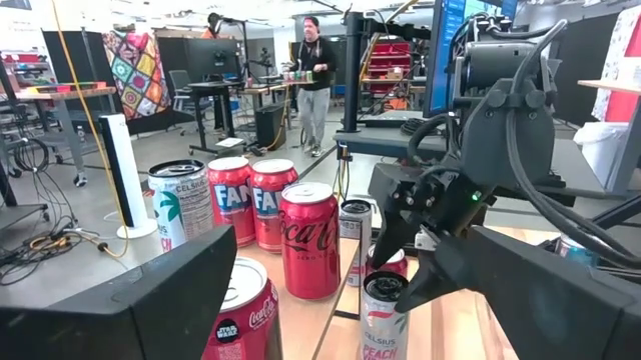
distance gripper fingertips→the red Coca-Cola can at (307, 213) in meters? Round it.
0.22
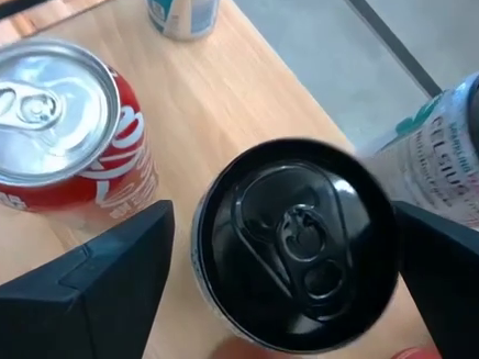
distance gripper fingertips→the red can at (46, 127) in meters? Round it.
0.09
